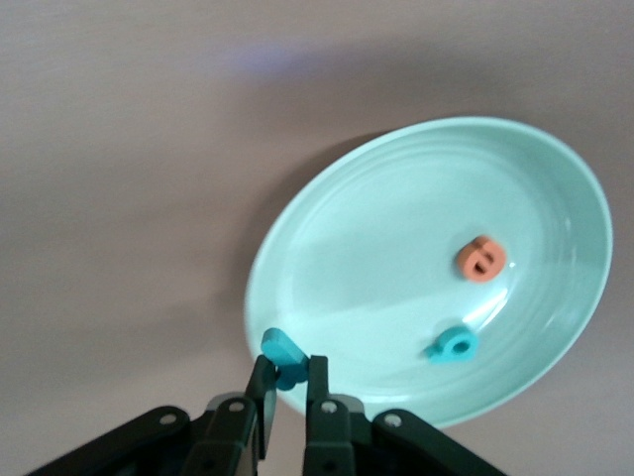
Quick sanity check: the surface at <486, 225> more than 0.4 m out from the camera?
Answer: no
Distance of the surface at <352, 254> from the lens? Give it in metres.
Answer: 0.209 m
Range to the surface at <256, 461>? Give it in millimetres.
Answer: 120 mm
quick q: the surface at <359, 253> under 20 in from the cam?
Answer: yes
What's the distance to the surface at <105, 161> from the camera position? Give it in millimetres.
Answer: 175 mm
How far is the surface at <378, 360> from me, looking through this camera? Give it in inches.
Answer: 9.6 in
